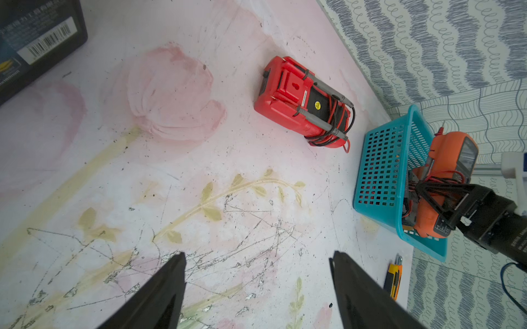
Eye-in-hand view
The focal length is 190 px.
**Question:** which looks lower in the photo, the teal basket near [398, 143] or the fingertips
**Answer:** The fingertips

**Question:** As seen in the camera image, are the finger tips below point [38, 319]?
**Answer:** No

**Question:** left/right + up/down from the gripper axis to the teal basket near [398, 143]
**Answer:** Right 0.290 meters and down 0.058 meters

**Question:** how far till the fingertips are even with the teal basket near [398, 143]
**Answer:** ~0.299 meters

